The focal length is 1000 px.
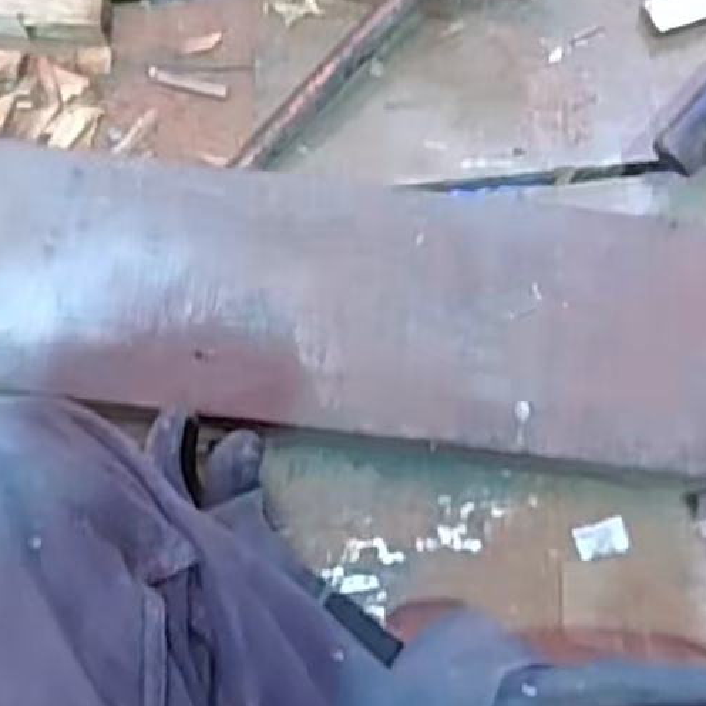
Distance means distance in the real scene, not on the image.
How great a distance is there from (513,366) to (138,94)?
1.108ft

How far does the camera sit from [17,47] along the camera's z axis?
704 millimetres

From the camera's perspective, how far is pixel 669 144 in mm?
619

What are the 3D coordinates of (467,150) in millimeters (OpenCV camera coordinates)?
(79, -141, 679)

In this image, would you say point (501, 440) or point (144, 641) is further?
point (501, 440)

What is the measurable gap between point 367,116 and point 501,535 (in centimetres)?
29.1

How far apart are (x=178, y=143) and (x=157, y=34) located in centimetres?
8.9

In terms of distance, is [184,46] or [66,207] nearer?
[66,207]

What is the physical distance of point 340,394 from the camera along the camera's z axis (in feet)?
1.835

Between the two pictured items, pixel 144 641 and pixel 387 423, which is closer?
pixel 144 641

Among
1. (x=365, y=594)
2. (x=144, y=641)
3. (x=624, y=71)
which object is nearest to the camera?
(x=144, y=641)

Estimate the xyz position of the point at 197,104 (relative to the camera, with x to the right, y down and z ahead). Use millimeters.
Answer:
(-111, -178, 700)

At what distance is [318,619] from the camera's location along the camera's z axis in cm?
48.6

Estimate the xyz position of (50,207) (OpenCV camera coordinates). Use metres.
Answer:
(-0.176, -0.086, 0.580)

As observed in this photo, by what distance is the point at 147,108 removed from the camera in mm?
698

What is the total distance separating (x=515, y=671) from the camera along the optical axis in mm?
517

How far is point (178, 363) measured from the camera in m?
0.566

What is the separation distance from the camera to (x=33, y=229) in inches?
22.79

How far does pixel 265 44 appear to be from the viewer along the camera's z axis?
0.707 metres

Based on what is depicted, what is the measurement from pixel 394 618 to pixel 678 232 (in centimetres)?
28.2

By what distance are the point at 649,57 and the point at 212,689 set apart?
1.734 ft

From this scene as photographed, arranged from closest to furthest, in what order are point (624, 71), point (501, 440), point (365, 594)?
point (501, 440) → point (365, 594) → point (624, 71)

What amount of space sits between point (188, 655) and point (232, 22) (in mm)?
478
